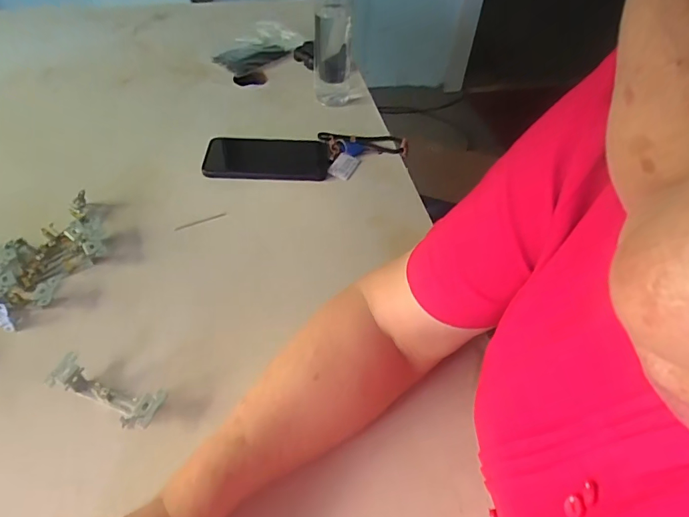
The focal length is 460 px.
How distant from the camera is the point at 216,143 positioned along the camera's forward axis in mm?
668

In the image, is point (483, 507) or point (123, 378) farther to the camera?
point (123, 378)

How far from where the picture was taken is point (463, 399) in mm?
415

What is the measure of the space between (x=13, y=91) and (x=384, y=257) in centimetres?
67.0

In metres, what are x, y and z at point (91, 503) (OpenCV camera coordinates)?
(-0.200, 0.193, 0.360)

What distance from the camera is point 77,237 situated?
0.503m

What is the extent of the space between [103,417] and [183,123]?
19.80 inches

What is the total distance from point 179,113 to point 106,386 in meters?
0.481

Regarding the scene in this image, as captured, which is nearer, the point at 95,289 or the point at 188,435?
the point at 188,435

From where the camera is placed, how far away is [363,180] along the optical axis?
63.3cm

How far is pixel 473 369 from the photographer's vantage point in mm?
434

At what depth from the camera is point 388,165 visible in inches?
25.66

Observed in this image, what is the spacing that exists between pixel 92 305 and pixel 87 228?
10.0 cm

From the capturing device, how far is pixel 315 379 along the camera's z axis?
0.356m

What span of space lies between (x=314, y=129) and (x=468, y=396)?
1.691 feet

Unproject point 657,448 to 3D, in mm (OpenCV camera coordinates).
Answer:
(146, 88, 212)

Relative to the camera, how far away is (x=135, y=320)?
0.447 metres

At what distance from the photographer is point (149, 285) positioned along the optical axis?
0.480 metres

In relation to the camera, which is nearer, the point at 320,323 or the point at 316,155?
the point at 320,323

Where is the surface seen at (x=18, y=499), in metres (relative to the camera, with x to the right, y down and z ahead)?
(-0.259, 0.192, 0.362)

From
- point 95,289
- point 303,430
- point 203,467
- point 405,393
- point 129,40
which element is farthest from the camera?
point 129,40

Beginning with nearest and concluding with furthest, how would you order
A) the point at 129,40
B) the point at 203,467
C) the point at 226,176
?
the point at 203,467
the point at 226,176
the point at 129,40

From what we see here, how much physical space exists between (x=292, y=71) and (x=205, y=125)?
0.194 metres
